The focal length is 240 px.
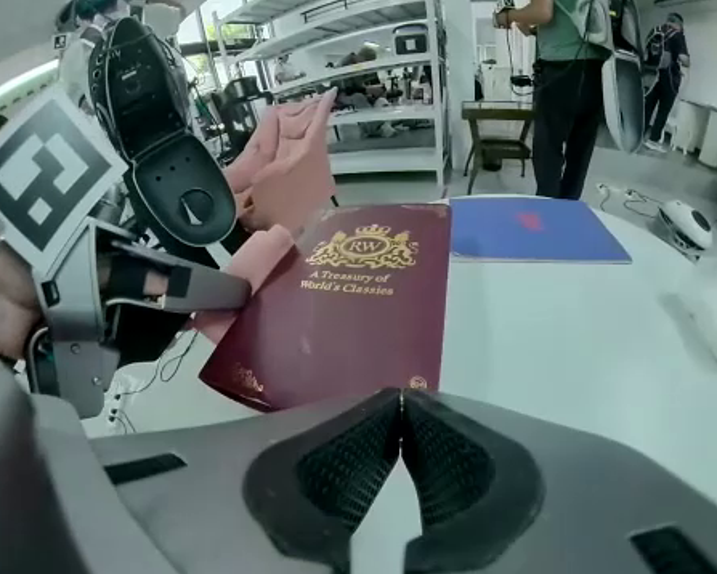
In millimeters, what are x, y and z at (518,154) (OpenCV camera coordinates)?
(1078, -917, 1297)

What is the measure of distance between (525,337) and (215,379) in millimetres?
226

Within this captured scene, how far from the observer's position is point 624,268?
0.160 meters

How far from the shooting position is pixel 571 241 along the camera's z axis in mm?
206

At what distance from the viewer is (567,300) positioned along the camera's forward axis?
0.165 m

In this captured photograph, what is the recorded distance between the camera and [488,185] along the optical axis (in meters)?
1.637

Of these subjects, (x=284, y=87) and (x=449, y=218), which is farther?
(x=284, y=87)

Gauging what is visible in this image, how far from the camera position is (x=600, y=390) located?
0.363ft

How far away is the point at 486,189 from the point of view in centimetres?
159.2

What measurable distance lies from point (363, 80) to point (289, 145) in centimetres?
167.4

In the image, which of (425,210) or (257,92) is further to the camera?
(257,92)

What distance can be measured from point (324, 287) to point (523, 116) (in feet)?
5.123

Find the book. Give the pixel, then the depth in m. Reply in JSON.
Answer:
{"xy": [353, 294], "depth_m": 0.175}

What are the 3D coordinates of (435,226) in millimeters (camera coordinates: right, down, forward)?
(68, -54, 205)

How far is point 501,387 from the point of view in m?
0.142

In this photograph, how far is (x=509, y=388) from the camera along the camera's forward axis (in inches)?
5.49

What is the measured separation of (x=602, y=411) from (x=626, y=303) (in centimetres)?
11.1

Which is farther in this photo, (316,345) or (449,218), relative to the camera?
(449,218)
